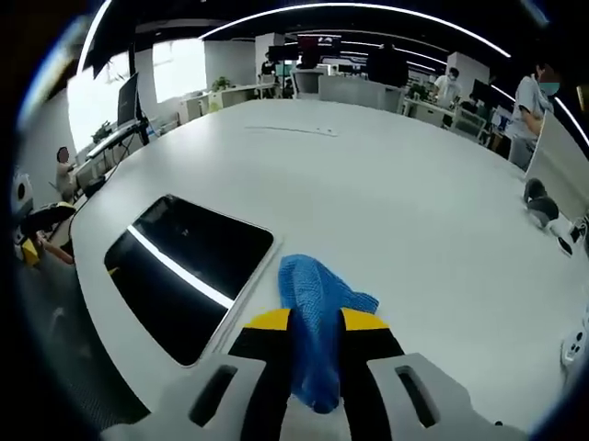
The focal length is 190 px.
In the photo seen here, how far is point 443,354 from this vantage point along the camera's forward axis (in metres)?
0.10

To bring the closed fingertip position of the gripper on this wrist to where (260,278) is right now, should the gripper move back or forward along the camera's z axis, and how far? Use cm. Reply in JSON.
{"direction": "forward", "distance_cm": 3.3}

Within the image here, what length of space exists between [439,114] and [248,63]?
211.58 inches

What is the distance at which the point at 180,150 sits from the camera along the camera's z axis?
426 mm

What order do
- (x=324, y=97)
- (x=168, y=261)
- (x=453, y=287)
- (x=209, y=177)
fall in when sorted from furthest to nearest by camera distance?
(x=324, y=97)
(x=209, y=177)
(x=168, y=261)
(x=453, y=287)

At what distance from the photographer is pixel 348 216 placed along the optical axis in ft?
0.73

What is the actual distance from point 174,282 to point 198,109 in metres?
4.97

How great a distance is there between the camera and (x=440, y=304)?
13.4cm

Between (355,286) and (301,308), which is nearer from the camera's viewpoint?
(301,308)

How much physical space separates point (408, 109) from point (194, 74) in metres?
4.99

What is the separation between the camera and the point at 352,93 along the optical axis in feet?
3.25

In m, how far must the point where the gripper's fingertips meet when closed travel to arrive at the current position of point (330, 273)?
0.02

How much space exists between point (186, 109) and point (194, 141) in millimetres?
4381

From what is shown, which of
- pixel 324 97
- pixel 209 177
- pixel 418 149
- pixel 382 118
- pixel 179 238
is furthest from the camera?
pixel 324 97

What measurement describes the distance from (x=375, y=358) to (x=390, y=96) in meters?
1.61

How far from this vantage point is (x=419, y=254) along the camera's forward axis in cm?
17.9

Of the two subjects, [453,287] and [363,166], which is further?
[363,166]

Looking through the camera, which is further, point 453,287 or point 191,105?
point 191,105

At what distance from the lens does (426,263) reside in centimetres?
16.9

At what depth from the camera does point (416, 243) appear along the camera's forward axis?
190mm

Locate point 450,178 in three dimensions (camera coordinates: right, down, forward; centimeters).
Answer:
(29.9, -9.2, 31.0)

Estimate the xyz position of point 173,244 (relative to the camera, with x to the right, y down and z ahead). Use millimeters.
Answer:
(-149, 24, 183)

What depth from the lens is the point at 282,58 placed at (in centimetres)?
273.1

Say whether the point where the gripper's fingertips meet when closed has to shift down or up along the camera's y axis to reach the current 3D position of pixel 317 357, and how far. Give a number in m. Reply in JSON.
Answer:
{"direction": "down", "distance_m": 0.023}

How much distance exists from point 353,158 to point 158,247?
343 mm

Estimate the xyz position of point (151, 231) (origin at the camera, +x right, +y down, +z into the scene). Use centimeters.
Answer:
(-20.4, 1.0, 19.8)

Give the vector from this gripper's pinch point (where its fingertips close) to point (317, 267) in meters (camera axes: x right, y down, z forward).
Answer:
(-0.002, -0.024, 0.008)
